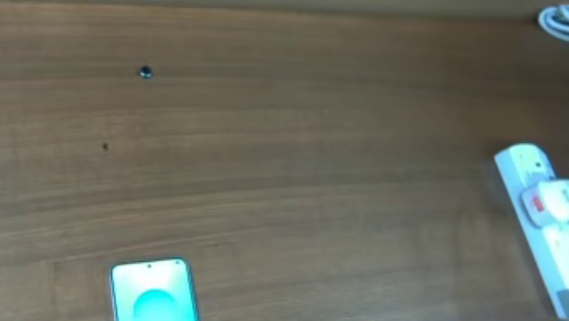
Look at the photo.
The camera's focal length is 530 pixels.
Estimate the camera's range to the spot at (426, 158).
~64.6 cm
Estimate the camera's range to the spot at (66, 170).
~45.9 cm
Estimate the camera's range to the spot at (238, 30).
~61.8 cm
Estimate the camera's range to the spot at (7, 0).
~51.0 cm
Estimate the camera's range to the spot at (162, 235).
~47.0 cm
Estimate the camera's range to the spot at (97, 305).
~41.8 cm
